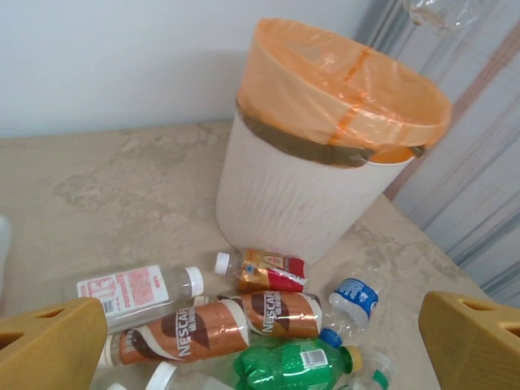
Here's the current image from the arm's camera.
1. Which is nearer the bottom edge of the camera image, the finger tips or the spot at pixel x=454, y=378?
The spot at pixel x=454, y=378 is closer to the bottom edge than the finger tips.
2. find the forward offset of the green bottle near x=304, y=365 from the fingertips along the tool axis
16.3 cm along the approach axis.
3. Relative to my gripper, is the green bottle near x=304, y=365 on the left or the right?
Confirmed: right.
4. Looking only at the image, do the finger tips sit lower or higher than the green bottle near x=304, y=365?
The finger tips are higher in the image.
